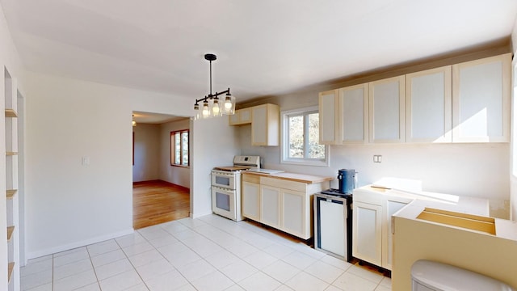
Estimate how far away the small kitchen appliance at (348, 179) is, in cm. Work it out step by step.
Edge pixels: (347, 168), (347, 194)
Physical size ≈ 33.2 cm
Size in the image = 194 − 168 = 26 px
Focal length ≈ 230 px
Depth = focal length × physical size ÷ size in the image = 230 × 33.2 ÷ 26 = 293.7 cm
